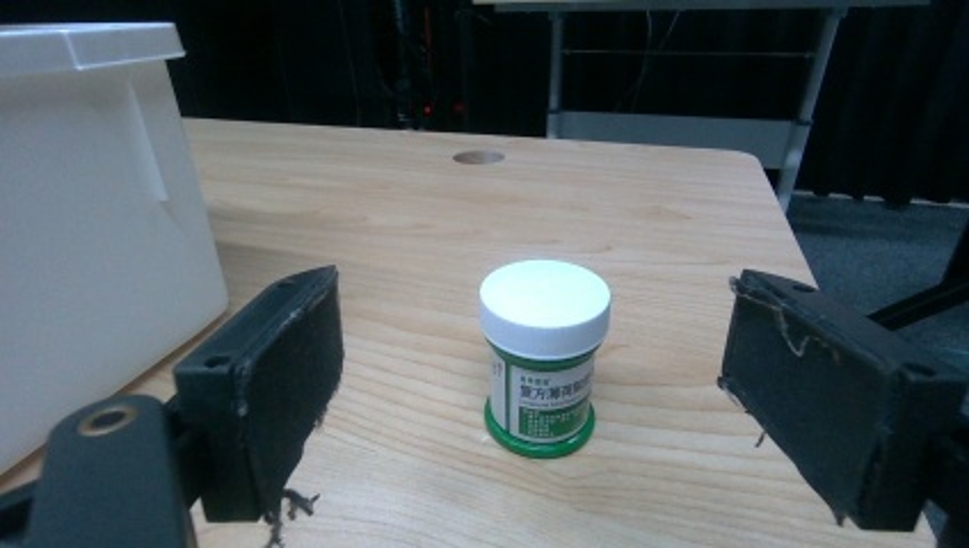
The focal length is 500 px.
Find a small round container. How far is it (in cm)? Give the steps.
Position in the image: (547, 297)
Opposite edges: (545, 261), (545, 457)
Span in pixels = 457 - 261 = 196 px
Actual span ~ 6.5 cm
Distance = focal length * actual span / span in pixels = 500 * 6.5 / 196 = 16.6 cm
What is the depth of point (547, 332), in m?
0.14
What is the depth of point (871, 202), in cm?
212.0
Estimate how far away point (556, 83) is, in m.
1.55
